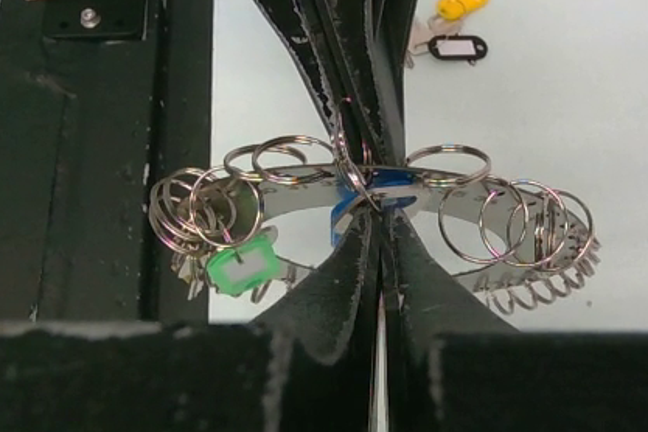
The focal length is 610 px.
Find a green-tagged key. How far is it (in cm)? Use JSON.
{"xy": [243, 268], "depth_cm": 18.9}
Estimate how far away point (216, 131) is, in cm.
43.2
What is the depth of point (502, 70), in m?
0.473
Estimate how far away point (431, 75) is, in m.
0.465
